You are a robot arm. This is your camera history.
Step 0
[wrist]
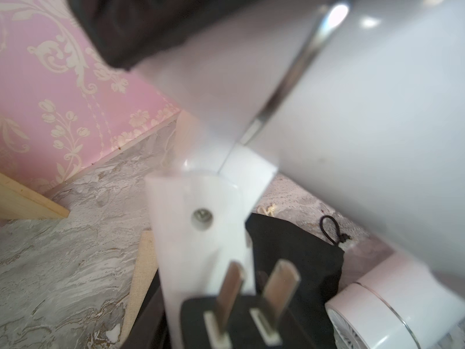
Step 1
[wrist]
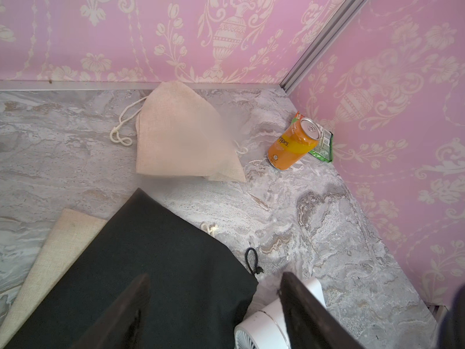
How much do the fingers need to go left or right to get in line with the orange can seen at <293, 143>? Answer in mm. right: 160
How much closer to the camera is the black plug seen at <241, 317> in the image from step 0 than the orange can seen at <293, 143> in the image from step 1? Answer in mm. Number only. 351
